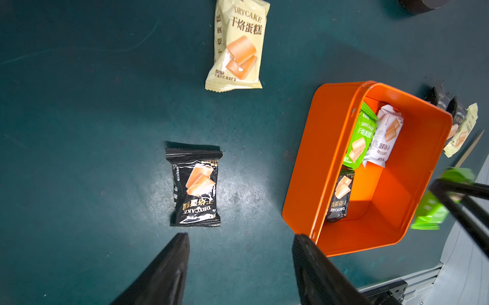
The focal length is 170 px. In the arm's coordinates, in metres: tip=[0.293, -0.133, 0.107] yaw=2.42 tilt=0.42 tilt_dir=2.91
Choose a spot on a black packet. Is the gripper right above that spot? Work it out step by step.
Black packet: at (195, 184)
Where the gripper would land: (212, 181)
Offset right in the picture ≈ -0.016 m
Offset up in the picture ≈ 0.000 m
Picture right, in the arm's axes = (cos(yaw), sin(yaw)) = (cos(2.42), sin(2.42)) = (-0.751, 0.661)
Picture up, in the arm's axes = (-sin(yaw), cos(yaw)) = (-0.661, -0.751)
Move = offset right × picture right + offset up × picture up = -0.016 × (-0.751, 0.661) + 0.000 × (-0.661, -0.751) = (0.012, -0.011) m
Target = tip + move = (0.293, -0.133) + (0.012, -0.011) = (0.305, -0.144) m
Distance to move = √(0.012² + (-0.011)²) = 0.016 m
Lined up (within 0.02 m)? 0.016 < 0.02, so yes
